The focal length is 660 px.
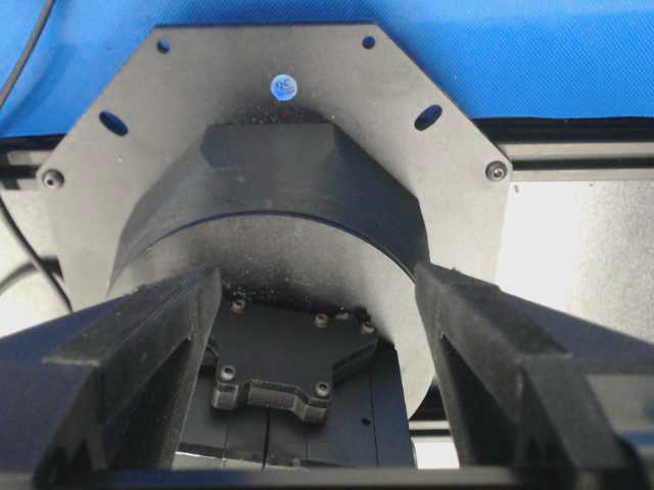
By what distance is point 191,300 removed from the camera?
0.140m

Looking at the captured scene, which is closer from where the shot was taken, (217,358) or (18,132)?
(217,358)

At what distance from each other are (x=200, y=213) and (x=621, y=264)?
0.214m

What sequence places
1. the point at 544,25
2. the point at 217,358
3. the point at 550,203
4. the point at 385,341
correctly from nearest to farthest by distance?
1. the point at 217,358
2. the point at 385,341
3. the point at 544,25
4. the point at 550,203

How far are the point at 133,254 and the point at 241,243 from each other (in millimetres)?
37

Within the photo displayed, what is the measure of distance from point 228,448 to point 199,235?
0.213ft

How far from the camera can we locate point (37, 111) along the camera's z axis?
0.269m

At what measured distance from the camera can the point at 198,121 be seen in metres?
0.257

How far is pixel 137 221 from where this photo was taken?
24.9 cm

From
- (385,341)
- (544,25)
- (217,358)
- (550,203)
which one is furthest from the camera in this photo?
(550,203)

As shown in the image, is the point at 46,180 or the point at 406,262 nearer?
the point at 406,262

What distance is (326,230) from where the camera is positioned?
0.204 metres

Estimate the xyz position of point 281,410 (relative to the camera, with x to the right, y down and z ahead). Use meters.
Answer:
(-0.012, 0.045, 0.189)

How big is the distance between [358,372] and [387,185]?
8.1 cm

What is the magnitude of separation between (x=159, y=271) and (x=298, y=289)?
0.044 metres

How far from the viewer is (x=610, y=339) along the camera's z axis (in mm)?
97

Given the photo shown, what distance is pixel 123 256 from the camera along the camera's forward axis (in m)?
0.228

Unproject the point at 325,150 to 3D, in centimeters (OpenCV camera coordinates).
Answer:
(0.1, -3.8, 24.2)

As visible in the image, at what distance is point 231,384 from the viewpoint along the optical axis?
180mm

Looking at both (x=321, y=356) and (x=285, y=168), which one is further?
(x=285, y=168)

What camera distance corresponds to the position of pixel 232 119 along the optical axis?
25.7 centimetres

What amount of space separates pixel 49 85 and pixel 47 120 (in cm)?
1.5

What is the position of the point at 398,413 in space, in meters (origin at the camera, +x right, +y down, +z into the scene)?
(0.022, 0.047, 0.196)
